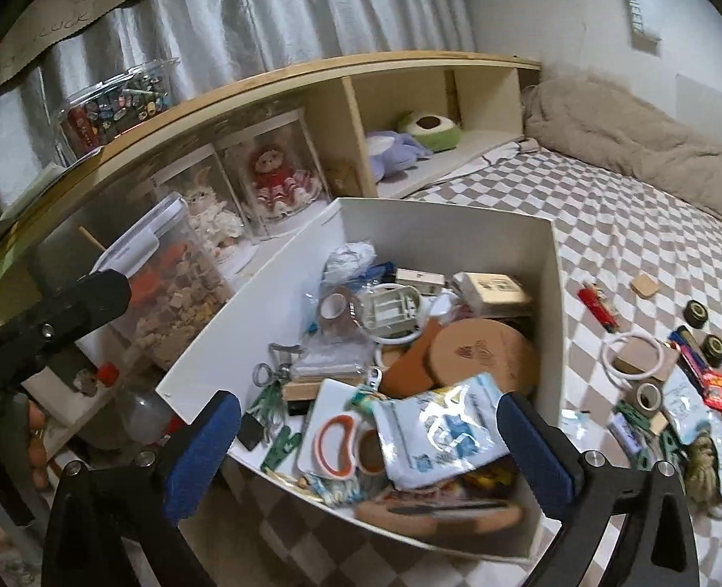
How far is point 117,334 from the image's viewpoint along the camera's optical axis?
1.184 ft

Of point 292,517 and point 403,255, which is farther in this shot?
point 403,255

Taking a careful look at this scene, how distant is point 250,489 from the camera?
237 millimetres

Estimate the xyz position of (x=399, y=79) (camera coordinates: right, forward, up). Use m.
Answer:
(0.110, 0.747, 0.648)

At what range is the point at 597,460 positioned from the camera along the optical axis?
0.185 feet

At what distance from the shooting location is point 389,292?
12.74 inches

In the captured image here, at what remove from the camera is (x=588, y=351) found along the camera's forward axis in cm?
27.5

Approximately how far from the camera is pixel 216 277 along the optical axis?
0.925 feet

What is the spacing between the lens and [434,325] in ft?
0.978

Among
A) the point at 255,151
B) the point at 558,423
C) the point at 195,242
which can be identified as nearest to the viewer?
the point at 558,423

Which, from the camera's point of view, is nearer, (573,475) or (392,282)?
(573,475)

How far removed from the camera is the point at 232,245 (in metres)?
0.494

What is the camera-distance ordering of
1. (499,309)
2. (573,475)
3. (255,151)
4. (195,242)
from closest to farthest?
(573,475), (195,242), (499,309), (255,151)

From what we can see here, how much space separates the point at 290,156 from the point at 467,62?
49.3 cm

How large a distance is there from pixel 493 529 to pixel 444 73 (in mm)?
1173

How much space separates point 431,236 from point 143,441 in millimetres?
481

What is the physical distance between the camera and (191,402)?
21.2 centimetres

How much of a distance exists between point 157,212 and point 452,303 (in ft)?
1.096

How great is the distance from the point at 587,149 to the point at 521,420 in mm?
962

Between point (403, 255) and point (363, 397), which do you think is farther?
point (403, 255)

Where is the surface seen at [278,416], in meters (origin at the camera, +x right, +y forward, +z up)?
(-0.082, 0.275, -0.120)

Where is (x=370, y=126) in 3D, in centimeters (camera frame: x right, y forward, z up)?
(2.2, 75.9, 46.7)

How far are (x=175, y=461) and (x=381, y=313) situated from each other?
0.266 meters
